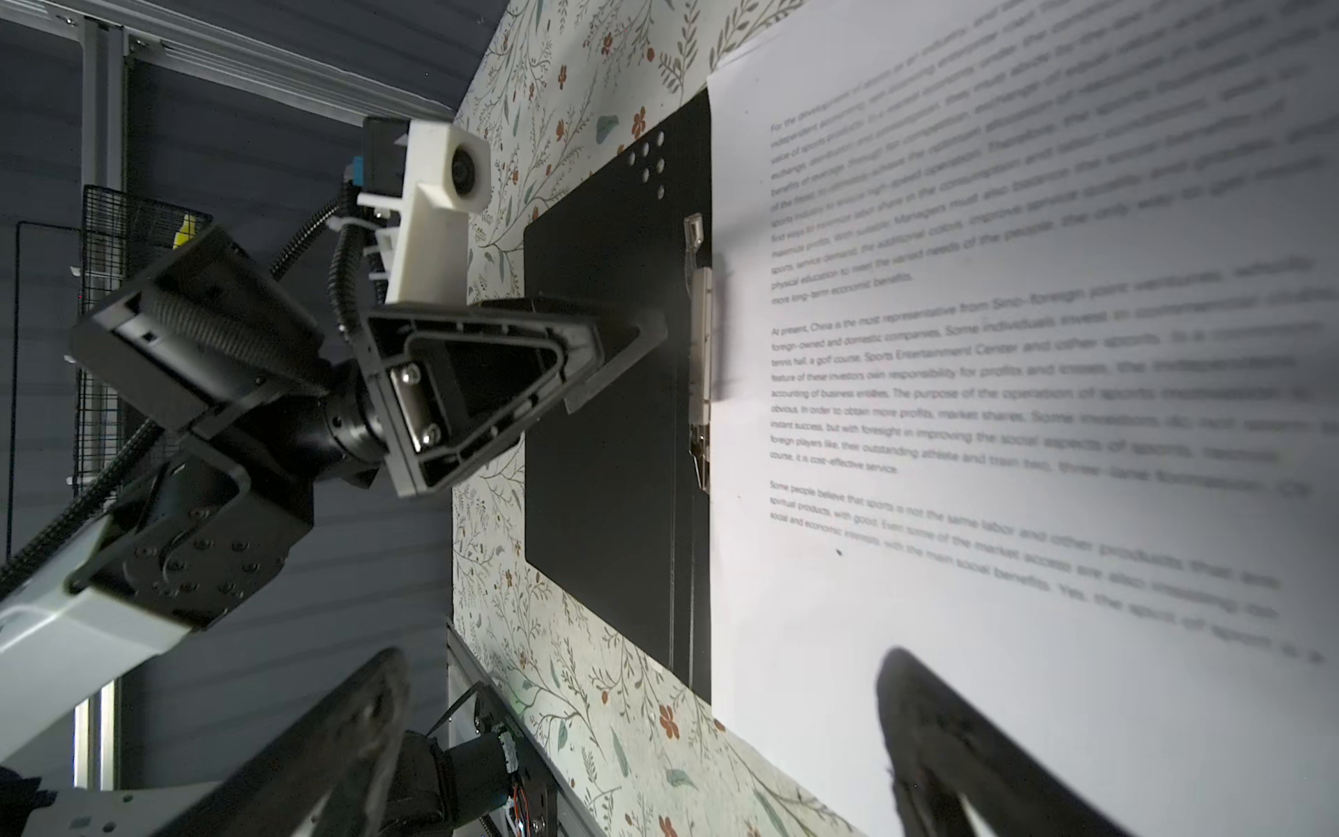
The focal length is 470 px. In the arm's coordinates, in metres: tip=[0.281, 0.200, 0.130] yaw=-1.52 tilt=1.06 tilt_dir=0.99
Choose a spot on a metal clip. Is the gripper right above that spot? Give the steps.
Metal clip: at (694, 274)
Where the gripper would land: (922, 574)
Gap right in the image ≈ -0.095 m
Gap up in the image ≈ 0.124 m
Image right, in the arm's axes = (cos(yaw), sin(yaw)) = (cos(-1.52), sin(-1.52)) = (0.051, -0.999)
Image up, in the arm's axes = (-sin(yaw), cos(yaw)) = (0.999, 0.051)
Move = gap right × image right + gap up × image up = -0.095 × (0.051, -0.999) + 0.124 × (0.999, 0.051) = (0.119, 0.101) m
New position = tip + move = (0.281, 0.200) + (0.119, 0.101) = (0.400, 0.301) m
Length of the move = √(0.119² + 0.101²) = 0.156 m
Lined up (within 0.02 m)? 0.156 ≥ 0.02, so no
